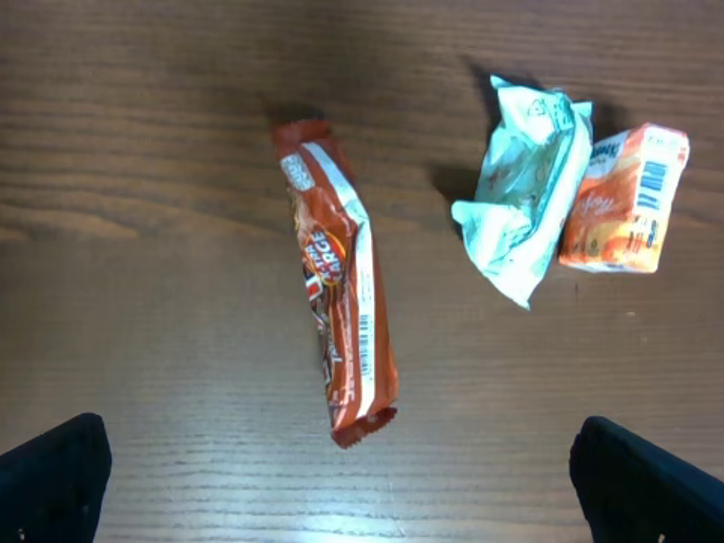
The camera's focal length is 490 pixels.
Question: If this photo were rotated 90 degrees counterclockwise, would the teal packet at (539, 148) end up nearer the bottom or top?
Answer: top

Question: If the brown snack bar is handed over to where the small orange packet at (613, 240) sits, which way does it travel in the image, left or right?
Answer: right

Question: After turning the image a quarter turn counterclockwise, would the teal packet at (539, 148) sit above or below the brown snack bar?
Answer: above

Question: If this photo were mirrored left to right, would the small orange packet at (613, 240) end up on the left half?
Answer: yes

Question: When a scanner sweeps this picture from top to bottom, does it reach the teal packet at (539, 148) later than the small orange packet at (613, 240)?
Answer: no

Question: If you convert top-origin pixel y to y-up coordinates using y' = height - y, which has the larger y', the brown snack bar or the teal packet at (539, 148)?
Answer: the teal packet

